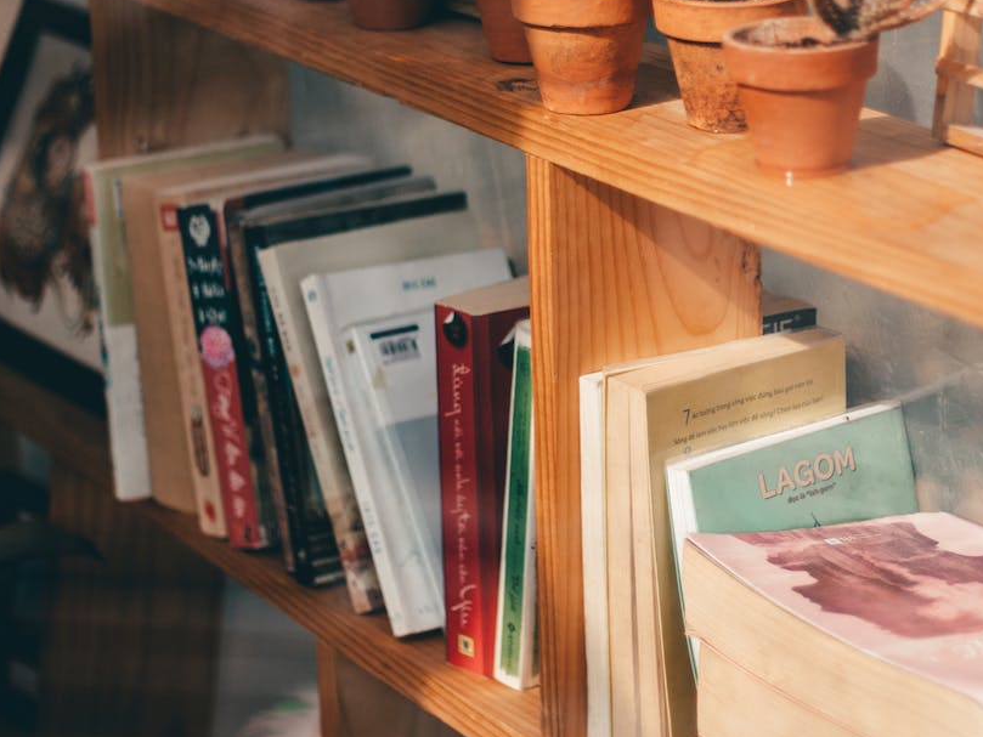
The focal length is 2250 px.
- Tell me if the green book cover at (795, 481) is nearer to the camera than 20 inches. True or false?
- false
- Depth of the book at (943, 646) from the viewer (inches)? Answer in a sentence.
- The book at (943, 646) lies at roughly 34.4 inches from the camera.
- Estimate the true distance between the book at (943, 646) and the white book at (306, 363). [inches] Answer in a sentence.
- The book at (943, 646) and the white book at (306, 363) are 17.4 inches apart.
- How far into the scene is the white book at (306, 363), counting from the camera (inches)? Answer in a sentence.
- The distance between the lens and the white book at (306, 363) is 46.5 inches.
- For this image, determine the depth of the spot at pixel (78, 392). [inches] Answer in a sentence.
- The camera sees the spot at pixel (78, 392) at a depth of 60.5 inches.
- Give me the direct distance from the green book cover at (795, 481) to the spot at pixel (361, 438). [inches] Answer in a sentence.
- Measured in 3D, the distance from the green book cover at (795, 481) to the spot at pixel (361, 438) is 10.3 inches.
